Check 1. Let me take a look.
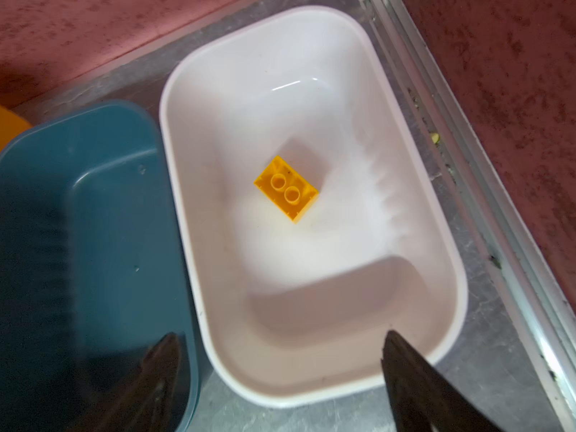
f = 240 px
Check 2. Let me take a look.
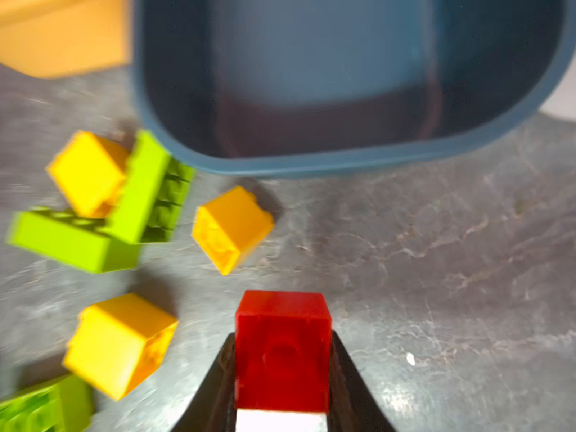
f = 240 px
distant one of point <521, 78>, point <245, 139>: Point <245, 139>
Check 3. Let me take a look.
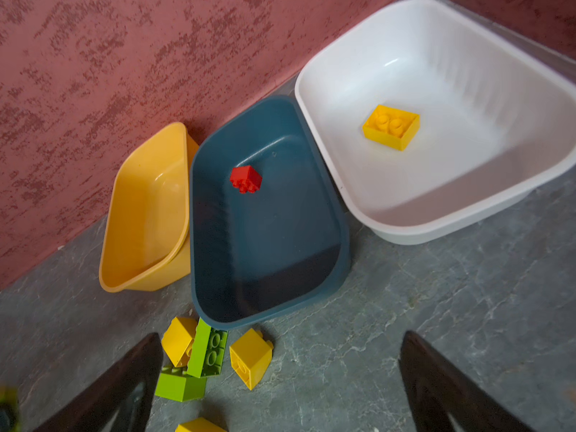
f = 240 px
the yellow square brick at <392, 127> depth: 26.7 centimetres
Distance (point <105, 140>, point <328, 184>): 43.1 centimetres
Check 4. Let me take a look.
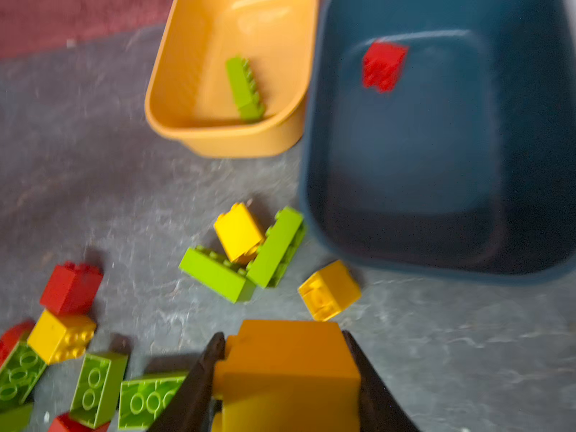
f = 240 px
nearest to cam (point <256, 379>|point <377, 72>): Point <256, 379>
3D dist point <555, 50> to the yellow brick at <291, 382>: 24.7 centimetres
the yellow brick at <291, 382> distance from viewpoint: 7.0 centimetres
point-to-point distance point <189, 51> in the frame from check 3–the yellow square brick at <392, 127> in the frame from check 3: 31.6 centimetres
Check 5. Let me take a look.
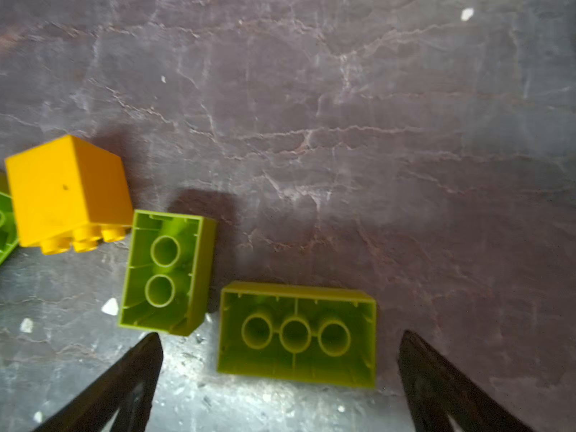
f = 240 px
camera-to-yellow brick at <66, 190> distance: 10.0 centimetres
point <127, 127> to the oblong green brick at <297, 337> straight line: 13.9 centimetres
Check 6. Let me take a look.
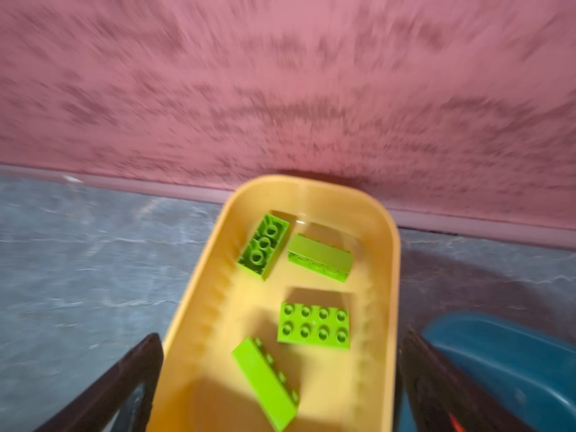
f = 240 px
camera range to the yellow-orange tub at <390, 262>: 20.7 centimetres
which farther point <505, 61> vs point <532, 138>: Point <532, 138>
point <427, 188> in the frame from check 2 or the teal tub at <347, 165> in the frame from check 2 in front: The teal tub at <347, 165> in the frame from check 2
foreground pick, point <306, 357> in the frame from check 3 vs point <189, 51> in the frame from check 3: Point <306, 357> in the frame from check 3
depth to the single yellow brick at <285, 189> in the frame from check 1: 20.8 centimetres
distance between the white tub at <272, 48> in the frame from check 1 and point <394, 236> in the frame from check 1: 18.1 centimetres
